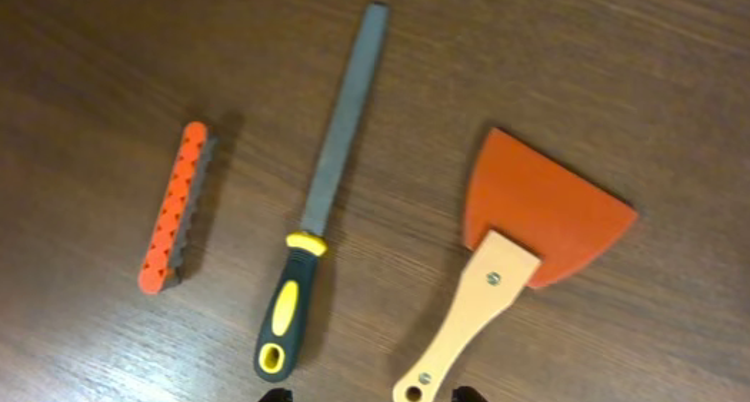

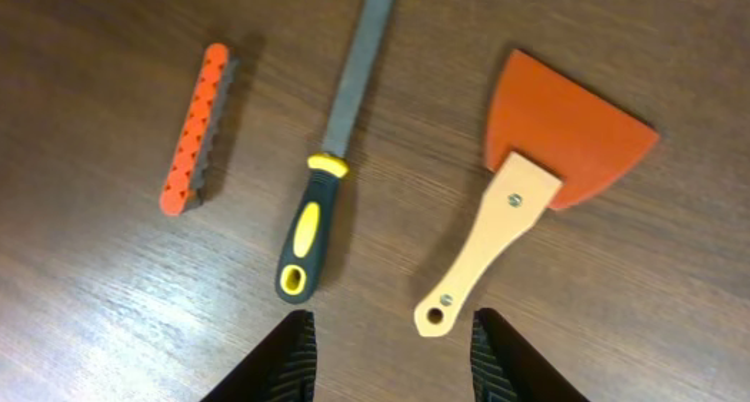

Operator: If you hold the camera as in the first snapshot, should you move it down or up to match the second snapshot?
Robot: Down
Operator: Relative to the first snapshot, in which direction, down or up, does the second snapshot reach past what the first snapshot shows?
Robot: Down
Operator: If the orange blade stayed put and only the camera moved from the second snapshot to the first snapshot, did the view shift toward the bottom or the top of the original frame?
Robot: The top
